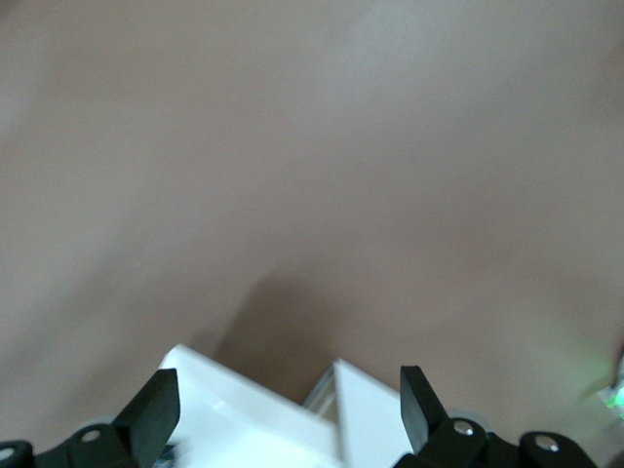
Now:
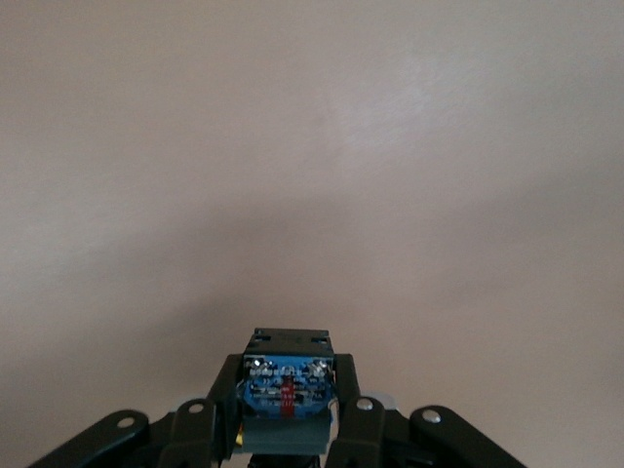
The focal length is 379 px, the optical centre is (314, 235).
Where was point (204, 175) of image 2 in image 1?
[269, 75]
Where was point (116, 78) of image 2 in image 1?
[195, 33]
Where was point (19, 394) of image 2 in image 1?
[203, 267]
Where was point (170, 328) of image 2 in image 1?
[281, 187]
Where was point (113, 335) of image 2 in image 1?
[247, 206]
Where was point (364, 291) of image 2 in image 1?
[397, 113]
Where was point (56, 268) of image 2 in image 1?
[198, 173]
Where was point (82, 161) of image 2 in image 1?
[191, 96]
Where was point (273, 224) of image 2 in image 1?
[323, 90]
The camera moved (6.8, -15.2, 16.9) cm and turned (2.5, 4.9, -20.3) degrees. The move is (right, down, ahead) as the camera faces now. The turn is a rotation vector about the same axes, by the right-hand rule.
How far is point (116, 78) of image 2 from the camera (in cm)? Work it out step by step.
Same point in image 1: (195, 33)
Lens distortion: small
Corrected for the turn = (195, 33) rotated by (-2.5, -4.9, 20.3) degrees = (238, 15)
Disparity in x = 238 − 116 = 122 px
Pixels from centre = 238 − 314 = -76 px
Depth = (focal length × move right − pixels from centre × move ahead) ÷ disparity = (379 × 6.8 − (-76) × 16.9) ÷ 122 = (2577.2 − (-1284.4)) ÷ 122 = 3861.6 ÷ 122 = 31.7 cm
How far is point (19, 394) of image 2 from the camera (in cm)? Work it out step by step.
Same point in image 1: (203, 267)
Lens distortion: small
Corrected for the turn = (203, 267) rotated by (-2.5, -4.9, 20.3) degrees = (160, 237)
Disparity in y = 237 − 394 = -157 px
Pixels from centre = 237 − 235 = 2 px
Depth = (focal length × move down − pixels from centre × move ahead) ÷ disparity = (379 × (-15.2) − 2 × 16.9) ÷ (-157) = (-5760.8 − 33.8) ÷ (-157) = -5794.6 ÷ (-157) = 36.9 cm
